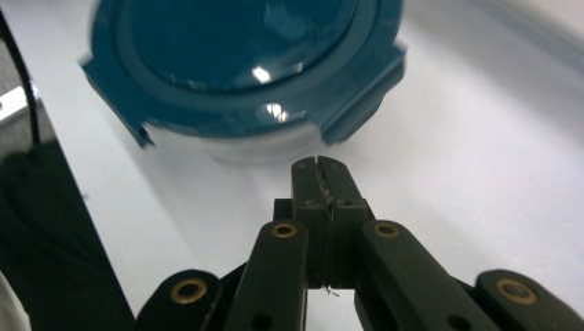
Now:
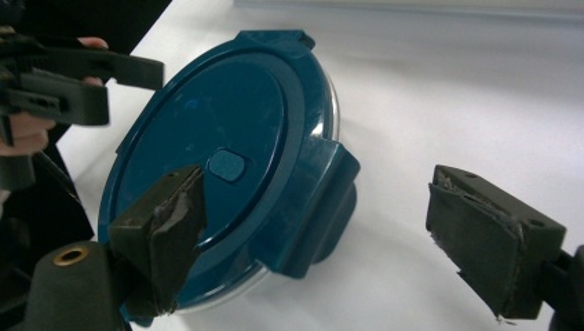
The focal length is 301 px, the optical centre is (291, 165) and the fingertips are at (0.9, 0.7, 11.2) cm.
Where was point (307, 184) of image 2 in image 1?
[370, 67]
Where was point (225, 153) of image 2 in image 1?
[285, 12]
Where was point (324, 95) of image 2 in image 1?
[400, 5]
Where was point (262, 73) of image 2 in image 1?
out of view
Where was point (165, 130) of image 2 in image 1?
out of view
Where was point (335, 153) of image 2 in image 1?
[397, 57]
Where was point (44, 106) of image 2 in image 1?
out of view
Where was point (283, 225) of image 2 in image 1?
[341, 90]
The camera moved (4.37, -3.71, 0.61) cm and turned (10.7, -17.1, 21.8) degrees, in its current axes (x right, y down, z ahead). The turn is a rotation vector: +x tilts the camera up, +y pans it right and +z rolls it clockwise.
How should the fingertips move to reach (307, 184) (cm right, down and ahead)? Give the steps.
Match in image 1: (370, 67)
Lens distortion: small
Corrected for the turn = (370, 67) rotated by (-10.7, 17.1, -21.8) degrees = (431, 77)
Disparity in x = 431 − 307 = 124 px
Pixels from centre = 431 − 291 = 140 px
Depth = (focal length × move right − pixels from centre × move ahead) ÷ disparity = (301 × 4.37 − 140 × 0.61) ÷ 124 = (1315.37 − 85.4) ÷ 124 = 1229.97 ÷ 124 = 9.9 cm
Right of the camera = (x − centre x) × depth ÷ focal length = (307 − 291) × 9.9 ÷ 301 = 0.5 cm
Down from the camera = (y − centre y) × depth ÷ focal length = (184 − 165) × 9.9 ÷ 301 = 0.6 cm
From the fingertips = (right, down, depth) − fingertips = (0.5, 0.6, 9.9) − (0.9, 0.7, 11.2) = (-0.4, -0.1, -1.3) cm
If I closed now, would that point be between the fingertips? yes
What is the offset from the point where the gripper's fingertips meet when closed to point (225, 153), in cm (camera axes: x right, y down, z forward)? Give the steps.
Match in image 1: (285, 12)
Lens distortion: small
Corrected for the turn = (285, 12) rotated by (-10.7, 17.1, -21.8) degrees = (328, 71)
Disparity in x = 328 − 225 = 103 px
Pixels from centre = 328 − 291 = 37 px
Depth = (focal length × move right − pixels from centre × move ahead) ÷ disparity = (301 × 4.37 − 37 × 0.61) ÷ 103 = (1315.37 − 22.57) ÷ 103 = 1292.8 ÷ 103 = 12.6 cm
Right of the camera = (x − centre x) × depth ÷ focal length = (225 − 291) × 12.6 ÷ 301 = -2.8 cm
Down from the camera = (y − centre y) × depth ÷ focal length = (153 − 165) × 12.6 ÷ 301 = -0.5 cm
From the fingertips = (right, down, depth) − fingertips = (-2.8, -0.5, 12.6) − (0.9, 0.7, 11.2) = (-3.7, -1.2, 1.4) cm
If I closed now, would that point be between the fingertips? no
